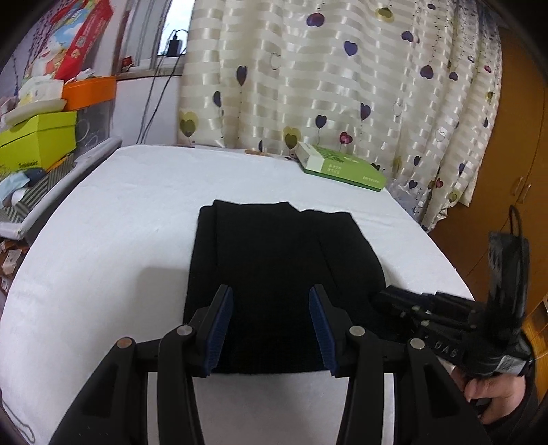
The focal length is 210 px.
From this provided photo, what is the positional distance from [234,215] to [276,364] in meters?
0.169

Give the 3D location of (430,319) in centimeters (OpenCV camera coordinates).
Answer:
(12.5, 6.5, 12.0)

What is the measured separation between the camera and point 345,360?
2.54 inches

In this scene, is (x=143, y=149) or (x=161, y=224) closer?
(x=161, y=224)

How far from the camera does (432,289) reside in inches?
10.45

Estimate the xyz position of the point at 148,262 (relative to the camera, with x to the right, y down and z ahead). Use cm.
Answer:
(-12.8, 2.7, 19.4)

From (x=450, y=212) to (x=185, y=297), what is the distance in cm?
113.8

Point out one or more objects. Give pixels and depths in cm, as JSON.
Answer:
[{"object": "heart-patterned curtain", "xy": [342, 85], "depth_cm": 48.3}, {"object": "green box", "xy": [339, 167], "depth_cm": 47.9}, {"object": "black pants", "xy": [274, 273], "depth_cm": 19.9}, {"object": "white table", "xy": [119, 223], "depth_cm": 22.3}]

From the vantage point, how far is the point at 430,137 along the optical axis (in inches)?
23.07

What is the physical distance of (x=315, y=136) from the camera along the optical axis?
23.54 inches

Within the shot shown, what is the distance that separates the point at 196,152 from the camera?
0.445 meters

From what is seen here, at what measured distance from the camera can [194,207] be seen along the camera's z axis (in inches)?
11.16

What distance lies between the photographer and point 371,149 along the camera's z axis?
26.21 inches

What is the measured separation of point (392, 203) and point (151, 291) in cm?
56.3

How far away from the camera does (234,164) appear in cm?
42.8

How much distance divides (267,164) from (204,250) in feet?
1.082

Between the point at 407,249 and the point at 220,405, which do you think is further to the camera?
the point at 407,249

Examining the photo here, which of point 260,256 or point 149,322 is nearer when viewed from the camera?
point 149,322
